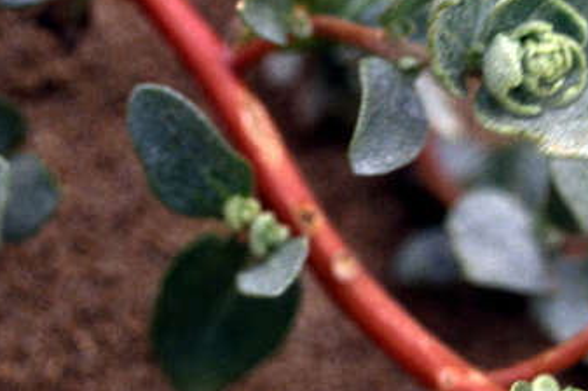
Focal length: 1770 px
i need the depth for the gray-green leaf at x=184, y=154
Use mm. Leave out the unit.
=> 220
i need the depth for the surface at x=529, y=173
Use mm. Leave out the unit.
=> 277
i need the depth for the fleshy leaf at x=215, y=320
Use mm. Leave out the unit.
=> 237
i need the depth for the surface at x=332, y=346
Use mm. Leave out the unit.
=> 276
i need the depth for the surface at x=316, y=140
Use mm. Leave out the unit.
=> 304
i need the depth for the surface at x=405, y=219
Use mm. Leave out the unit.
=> 301
